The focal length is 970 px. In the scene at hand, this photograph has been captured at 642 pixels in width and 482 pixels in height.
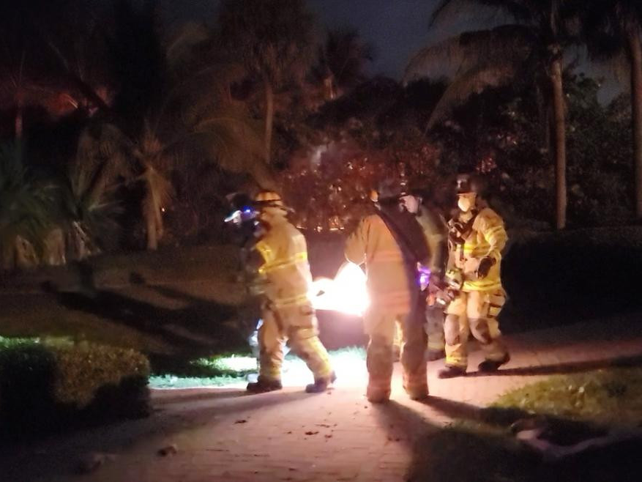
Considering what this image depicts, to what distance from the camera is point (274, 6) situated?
2917 centimetres

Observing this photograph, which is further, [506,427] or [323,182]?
[323,182]

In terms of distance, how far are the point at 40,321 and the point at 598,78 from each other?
1591 centimetres

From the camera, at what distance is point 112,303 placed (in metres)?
20.5

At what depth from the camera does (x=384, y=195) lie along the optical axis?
8806 millimetres

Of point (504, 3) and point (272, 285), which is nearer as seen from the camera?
point (272, 285)

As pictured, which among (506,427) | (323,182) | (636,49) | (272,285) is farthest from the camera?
(323,182)

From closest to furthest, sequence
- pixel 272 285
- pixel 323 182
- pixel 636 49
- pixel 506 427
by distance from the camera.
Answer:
pixel 506 427 → pixel 272 285 → pixel 636 49 → pixel 323 182

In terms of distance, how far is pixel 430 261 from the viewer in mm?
9254

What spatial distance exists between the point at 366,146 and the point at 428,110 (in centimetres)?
406

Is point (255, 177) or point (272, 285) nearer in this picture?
point (272, 285)

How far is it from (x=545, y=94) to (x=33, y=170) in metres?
12.6

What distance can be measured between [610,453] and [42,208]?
17.9 m

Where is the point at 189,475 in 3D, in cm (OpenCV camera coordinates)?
(-90, 161, 662)

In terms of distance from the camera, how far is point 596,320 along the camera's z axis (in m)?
13.3

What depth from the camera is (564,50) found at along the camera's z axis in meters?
22.0

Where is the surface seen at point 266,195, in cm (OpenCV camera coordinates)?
(-54, -45, 959)

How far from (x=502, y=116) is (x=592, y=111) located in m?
2.52

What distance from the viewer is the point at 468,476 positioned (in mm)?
6220

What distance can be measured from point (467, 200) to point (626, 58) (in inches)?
541

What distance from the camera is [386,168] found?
79.2 ft

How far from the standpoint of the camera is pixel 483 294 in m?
9.68

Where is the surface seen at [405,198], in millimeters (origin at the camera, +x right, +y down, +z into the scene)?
(850, -421, 9663)
